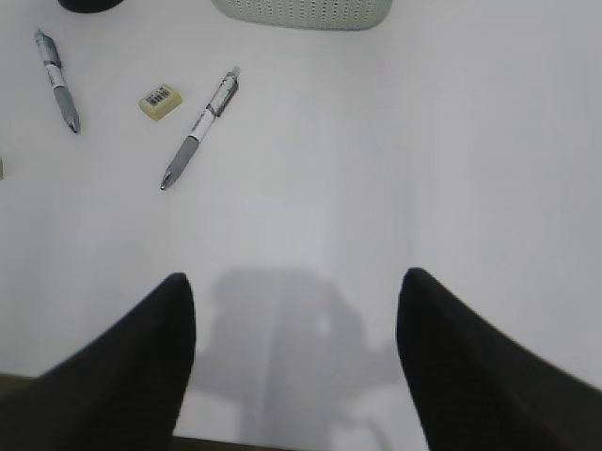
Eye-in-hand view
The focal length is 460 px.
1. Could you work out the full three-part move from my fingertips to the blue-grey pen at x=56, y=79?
21.5cm to the left, 0.4cm up, 34.5cm forward
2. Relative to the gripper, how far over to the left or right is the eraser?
11.6cm to the left
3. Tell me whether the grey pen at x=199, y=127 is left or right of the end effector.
left
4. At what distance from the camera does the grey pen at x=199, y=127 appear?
40.4cm
